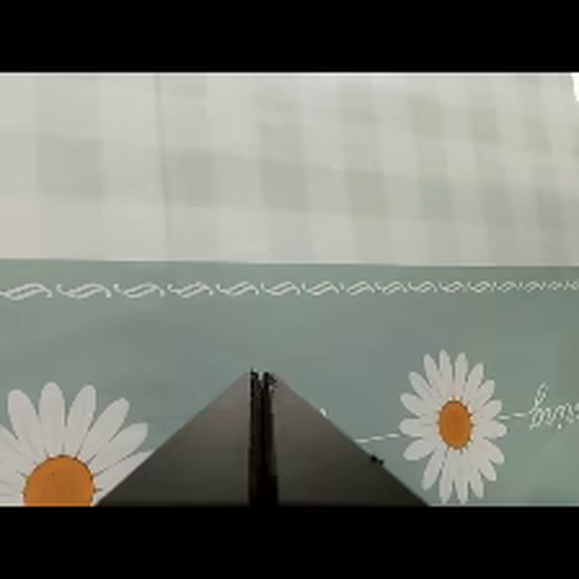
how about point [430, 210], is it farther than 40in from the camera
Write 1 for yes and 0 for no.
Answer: 0
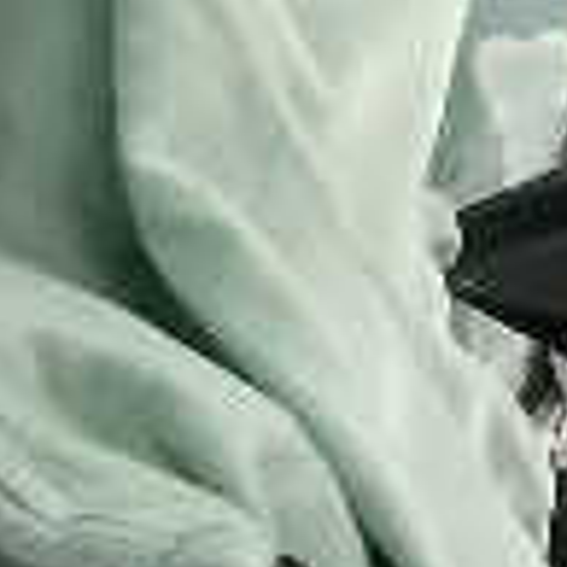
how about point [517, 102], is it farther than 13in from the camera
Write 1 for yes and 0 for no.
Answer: 1
